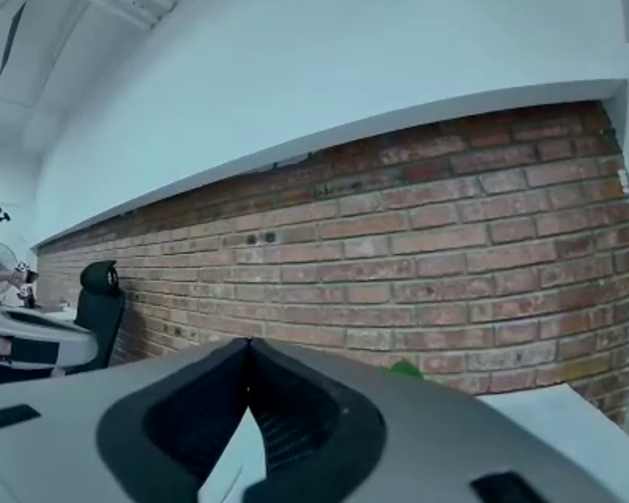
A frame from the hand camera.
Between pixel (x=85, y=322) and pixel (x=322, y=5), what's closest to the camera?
pixel (x=322, y=5)

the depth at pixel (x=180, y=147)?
approx. 28.3 inches

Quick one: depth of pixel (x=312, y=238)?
approx. 26.7 inches

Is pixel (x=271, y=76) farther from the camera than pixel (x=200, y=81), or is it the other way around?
pixel (x=200, y=81)

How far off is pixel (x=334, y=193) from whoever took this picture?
approx. 26.0 inches

